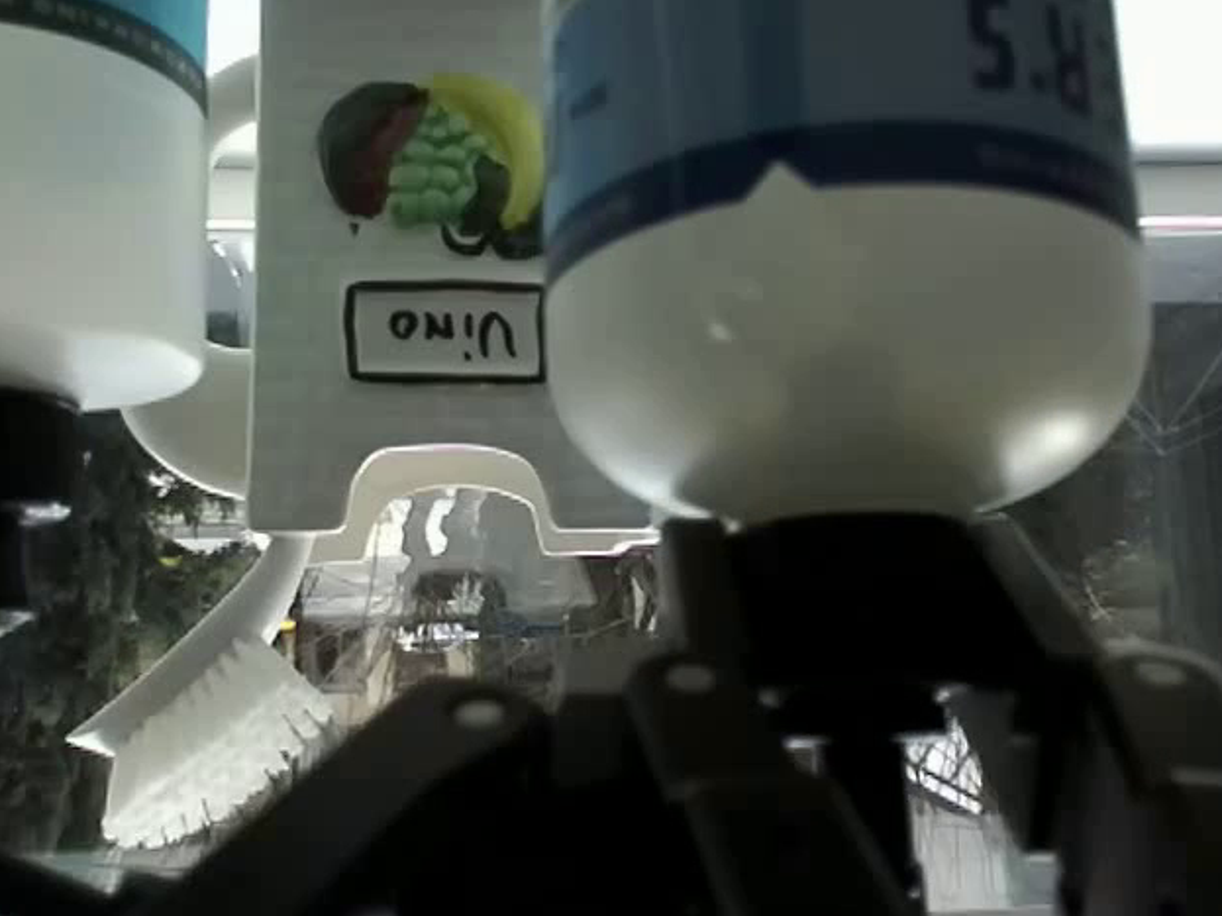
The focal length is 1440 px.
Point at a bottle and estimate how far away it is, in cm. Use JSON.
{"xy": [850, 318], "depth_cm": 13.5}
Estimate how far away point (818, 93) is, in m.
0.13
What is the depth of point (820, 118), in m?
0.13
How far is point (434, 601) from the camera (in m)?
0.63
